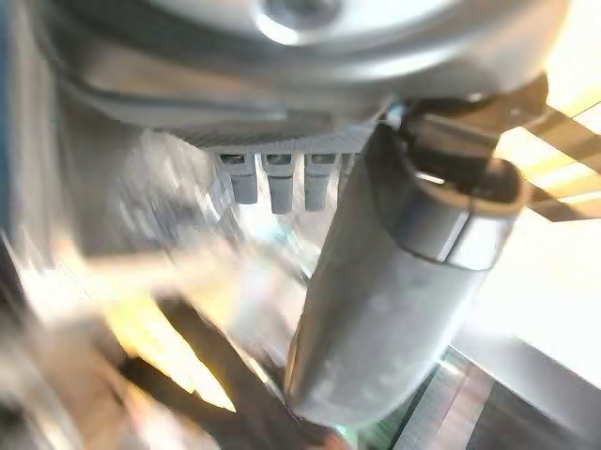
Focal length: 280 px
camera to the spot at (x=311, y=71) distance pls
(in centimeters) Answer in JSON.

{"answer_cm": 6.2}

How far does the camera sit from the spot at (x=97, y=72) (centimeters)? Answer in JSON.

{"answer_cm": 5.1}

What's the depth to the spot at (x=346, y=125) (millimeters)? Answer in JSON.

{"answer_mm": 81}

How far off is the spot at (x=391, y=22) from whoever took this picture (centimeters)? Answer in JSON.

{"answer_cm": 5.6}

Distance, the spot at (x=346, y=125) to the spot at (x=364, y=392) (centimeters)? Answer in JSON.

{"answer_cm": 7.5}

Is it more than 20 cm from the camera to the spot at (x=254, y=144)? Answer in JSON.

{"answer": false}

